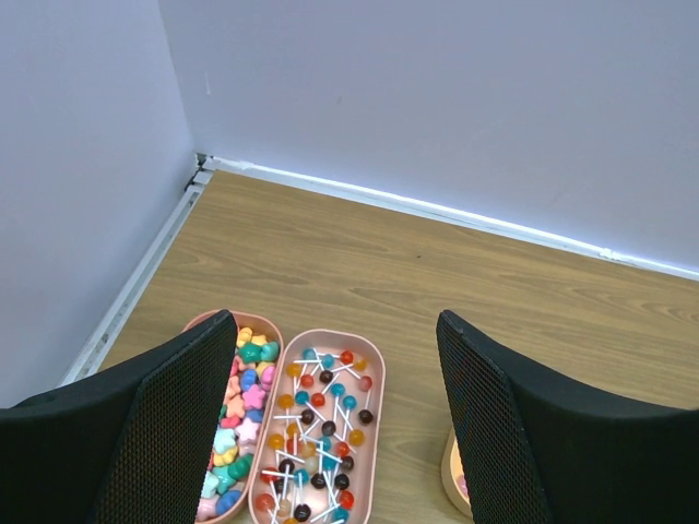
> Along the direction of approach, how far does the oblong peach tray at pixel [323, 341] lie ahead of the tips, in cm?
Approx. 14.9 centimetres
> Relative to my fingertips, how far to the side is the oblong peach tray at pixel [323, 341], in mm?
24 millimetres left
